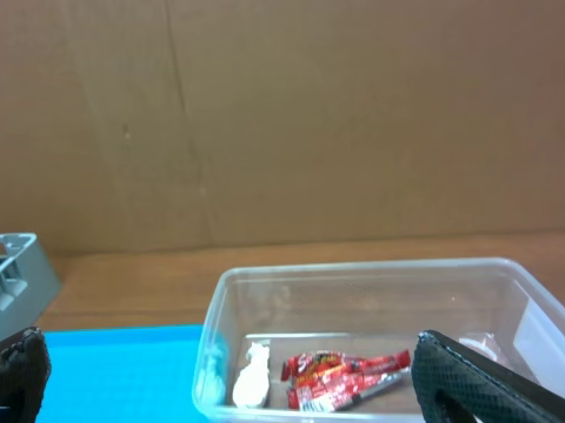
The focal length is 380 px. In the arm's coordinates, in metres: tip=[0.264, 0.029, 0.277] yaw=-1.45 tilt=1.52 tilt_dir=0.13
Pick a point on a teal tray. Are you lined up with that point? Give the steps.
Teal tray: at (120, 380)
Going straight down, the gripper lands: below the image
Offset right in the image ~ -0.175 m
Offset up in the image ~ 0.240 m
Image right, in the arm's axes = (cos(yaw), sin(yaw)) = (cos(-1.45), sin(-1.45)) = (0.121, -0.993)
Image up, in the arm's axes = (-sin(yaw), cos(yaw)) = (0.993, 0.121)
Move = offset right * image right + offset up * image up = -0.175 * (0.121, -0.993) + 0.240 * (0.993, 0.121) = (0.217, 0.203) m
Target = tip + move = (0.264, 0.029) + (0.217, 0.203) = (0.481, 0.232) m
Distance to move = sqrt(0.217**2 + 0.203**2) = 0.297 m
Lined up (within 0.02 m)? 0.297 >= 0.02, so no
